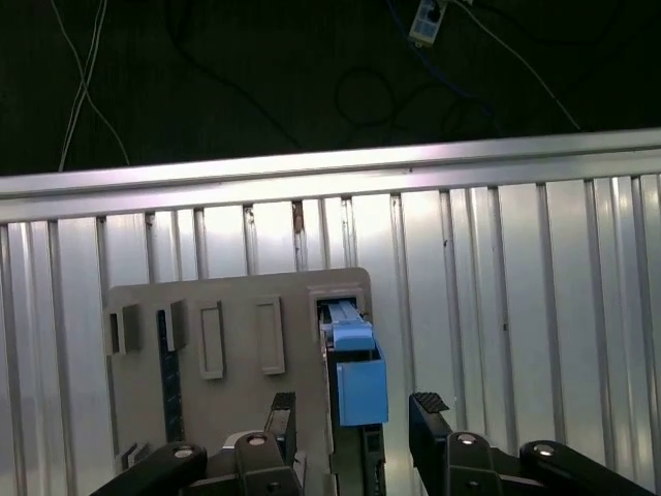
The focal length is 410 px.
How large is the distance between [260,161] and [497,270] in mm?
212

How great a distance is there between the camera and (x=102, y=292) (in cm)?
33.0

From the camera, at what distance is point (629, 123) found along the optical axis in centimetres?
117.9

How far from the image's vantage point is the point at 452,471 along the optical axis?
94mm

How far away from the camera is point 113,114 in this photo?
3.837ft

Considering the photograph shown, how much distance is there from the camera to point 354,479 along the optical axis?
6.86 inches

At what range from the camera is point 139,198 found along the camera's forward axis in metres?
0.33

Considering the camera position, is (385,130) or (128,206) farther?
(385,130)

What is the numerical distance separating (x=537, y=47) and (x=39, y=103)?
1.45 metres

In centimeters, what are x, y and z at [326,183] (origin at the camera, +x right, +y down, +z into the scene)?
(-0.1, -5.6, 33.2)

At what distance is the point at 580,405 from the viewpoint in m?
0.33

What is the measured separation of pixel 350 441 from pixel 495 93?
123.0cm

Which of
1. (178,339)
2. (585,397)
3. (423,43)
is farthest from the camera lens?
(423,43)

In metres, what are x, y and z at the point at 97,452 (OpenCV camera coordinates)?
(-0.186, 0.161, 0.327)

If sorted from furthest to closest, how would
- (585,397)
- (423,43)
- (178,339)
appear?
(423,43) → (585,397) → (178,339)

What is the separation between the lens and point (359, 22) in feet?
3.82

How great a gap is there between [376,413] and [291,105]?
1.12m

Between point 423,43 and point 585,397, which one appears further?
point 423,43

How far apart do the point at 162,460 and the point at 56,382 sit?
0.952 ft

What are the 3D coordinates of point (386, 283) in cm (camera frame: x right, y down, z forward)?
(4.7, 2.5, 33.1)

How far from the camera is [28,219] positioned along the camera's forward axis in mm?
329

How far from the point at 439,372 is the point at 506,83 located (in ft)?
3.65
